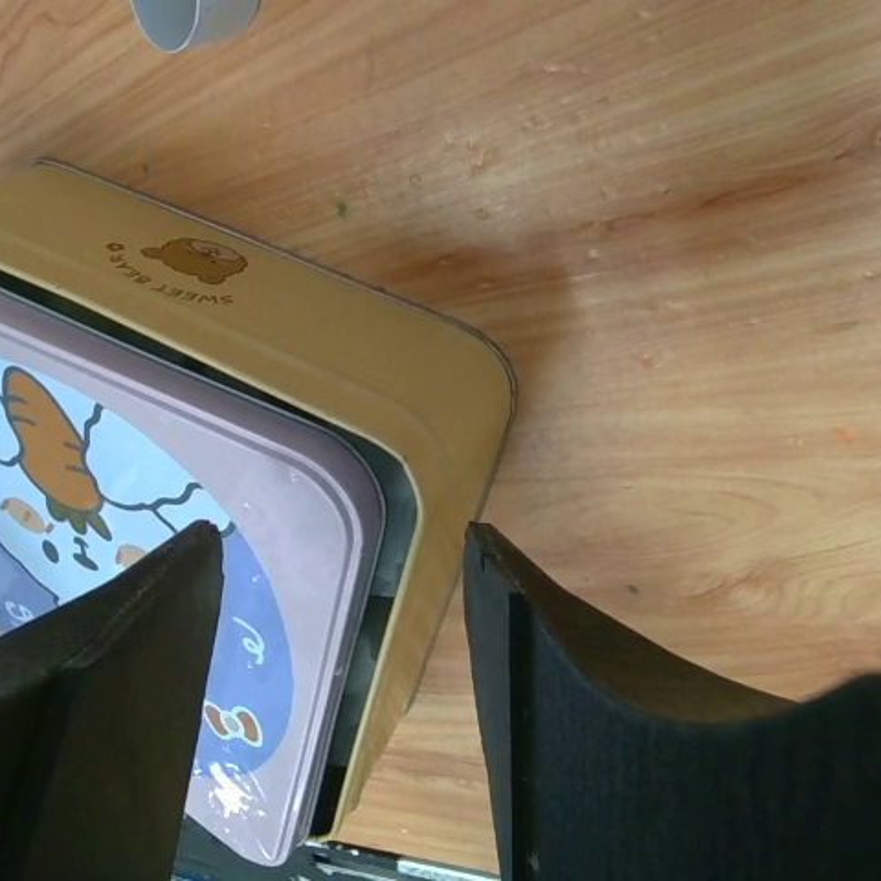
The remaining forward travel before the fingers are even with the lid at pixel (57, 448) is 5.5 centimetres.
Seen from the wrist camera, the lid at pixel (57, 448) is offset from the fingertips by 8.0 centimetres left.
